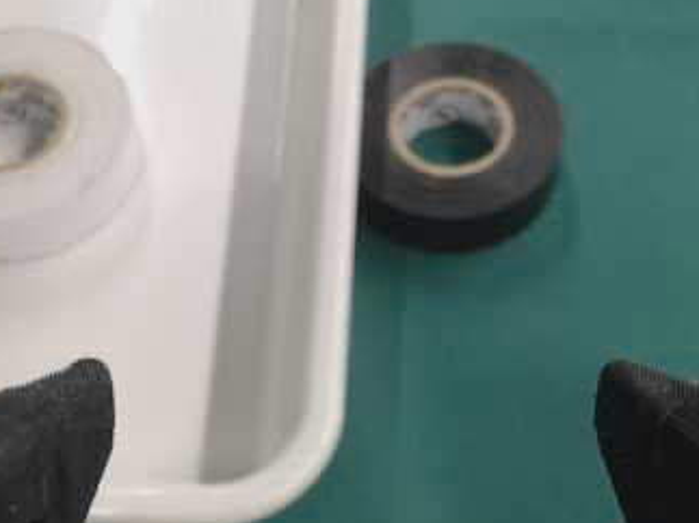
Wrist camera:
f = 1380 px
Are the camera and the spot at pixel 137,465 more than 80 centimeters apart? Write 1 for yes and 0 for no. 0
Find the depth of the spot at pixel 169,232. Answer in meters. That's 0.422 meters.
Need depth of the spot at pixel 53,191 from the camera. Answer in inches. Its depth is about 15.9 inches.
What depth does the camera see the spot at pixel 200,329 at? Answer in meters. It's roughly 0.403 meters from the lens.
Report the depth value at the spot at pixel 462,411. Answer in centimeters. That's 38.5 centimeters.
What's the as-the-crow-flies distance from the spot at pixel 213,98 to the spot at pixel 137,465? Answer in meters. About 0.131 meters.
